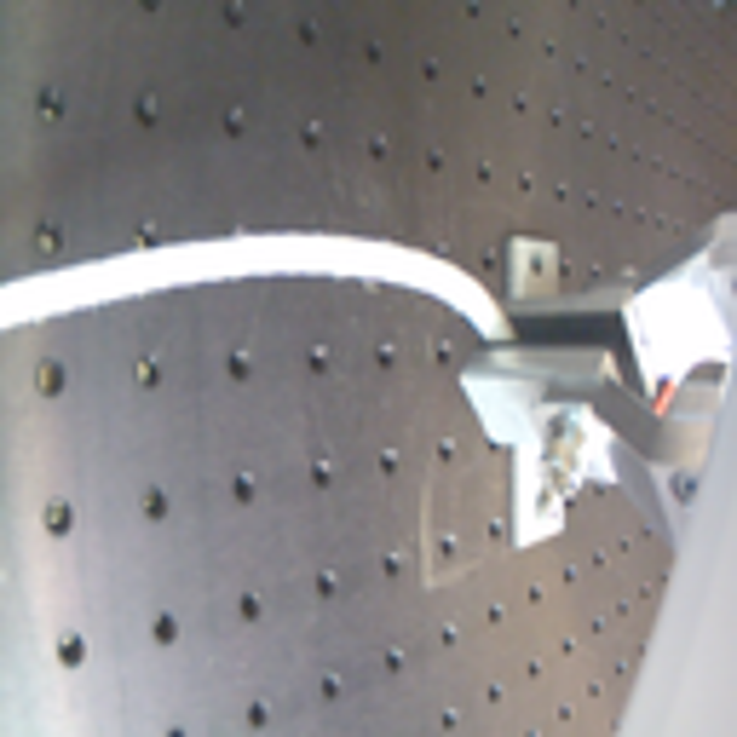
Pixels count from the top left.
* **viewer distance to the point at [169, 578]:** 147 millimetres
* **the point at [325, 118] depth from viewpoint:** 177 millimetres
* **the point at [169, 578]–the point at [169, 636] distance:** 13 millimetres
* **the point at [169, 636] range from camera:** 150 millimetres
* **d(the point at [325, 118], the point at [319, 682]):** 127 millimetres
